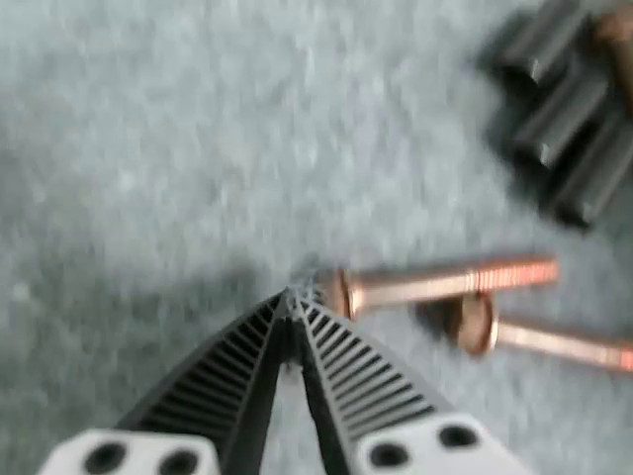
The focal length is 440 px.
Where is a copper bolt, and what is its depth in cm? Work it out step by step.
Position in the image: (352, 292)
Edge pixels: (327, 296), (555, 279)
Apparent span = sqrt((555 - 327)**2 + (296 - 279)**2) = 229 px
True span ~ 7.0 cm
Distance from the camera = focal length * true span / apparent span = 440 * 7.0 / 229 = 13.4 cm
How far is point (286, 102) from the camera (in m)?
0.159
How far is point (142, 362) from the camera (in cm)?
14.4
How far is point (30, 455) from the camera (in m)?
0.140
